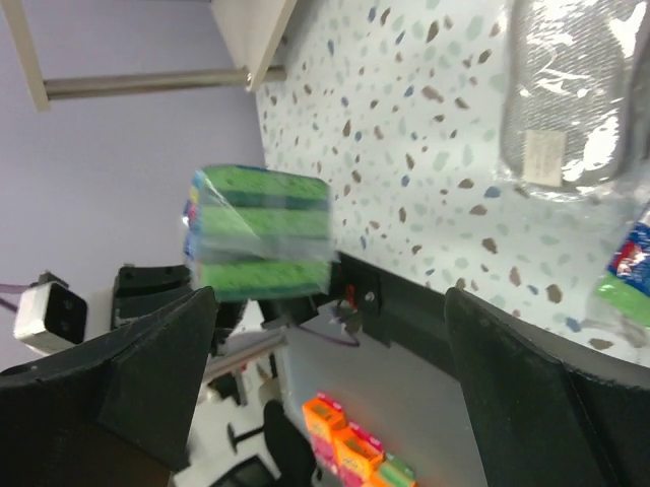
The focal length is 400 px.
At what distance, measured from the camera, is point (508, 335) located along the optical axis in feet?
0.317

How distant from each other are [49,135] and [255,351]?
58.0 centimetres

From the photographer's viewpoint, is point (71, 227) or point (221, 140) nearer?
point (71, 227)

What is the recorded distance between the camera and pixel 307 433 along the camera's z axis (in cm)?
102.7

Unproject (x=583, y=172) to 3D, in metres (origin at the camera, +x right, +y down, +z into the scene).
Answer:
(0.172, -0.053, 0.272)

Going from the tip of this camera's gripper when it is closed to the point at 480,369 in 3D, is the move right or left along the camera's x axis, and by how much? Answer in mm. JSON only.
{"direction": "right", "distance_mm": 44}

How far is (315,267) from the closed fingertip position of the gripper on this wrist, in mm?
66

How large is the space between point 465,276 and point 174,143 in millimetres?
564

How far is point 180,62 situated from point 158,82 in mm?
194

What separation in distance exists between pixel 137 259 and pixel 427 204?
21.59 inches

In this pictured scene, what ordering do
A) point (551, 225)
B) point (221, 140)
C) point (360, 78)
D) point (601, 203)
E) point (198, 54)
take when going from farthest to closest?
point (221, 140) > point (198, 54) > point (360, 78) > point (551, 225) > point (601, 203)

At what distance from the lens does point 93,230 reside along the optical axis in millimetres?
685

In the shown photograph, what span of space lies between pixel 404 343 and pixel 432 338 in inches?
2.40

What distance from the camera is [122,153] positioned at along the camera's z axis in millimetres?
680

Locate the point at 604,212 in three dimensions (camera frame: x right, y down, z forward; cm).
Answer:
(21.8, -3.0, 31.8)

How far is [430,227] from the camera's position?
0.480 m

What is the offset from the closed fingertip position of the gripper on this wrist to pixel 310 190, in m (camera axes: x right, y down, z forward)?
(-0.011, -0.049, 0.063)

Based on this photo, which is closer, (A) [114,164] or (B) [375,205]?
(B) [375,205]

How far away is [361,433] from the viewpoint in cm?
76.9

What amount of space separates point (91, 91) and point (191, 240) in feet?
1.363

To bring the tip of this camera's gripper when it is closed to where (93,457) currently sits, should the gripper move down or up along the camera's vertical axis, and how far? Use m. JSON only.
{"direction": "down", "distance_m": 0.021}

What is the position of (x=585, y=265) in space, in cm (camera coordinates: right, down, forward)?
(21.9, 1.4, 34.3)

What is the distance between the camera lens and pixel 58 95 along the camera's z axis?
470 mm

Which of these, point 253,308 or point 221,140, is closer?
point 253,308

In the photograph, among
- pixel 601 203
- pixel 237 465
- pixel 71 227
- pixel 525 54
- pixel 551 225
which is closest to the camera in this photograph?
pixel 525 54

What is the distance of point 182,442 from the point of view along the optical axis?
0.382 feet

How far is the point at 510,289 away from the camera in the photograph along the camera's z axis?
0.413 meters
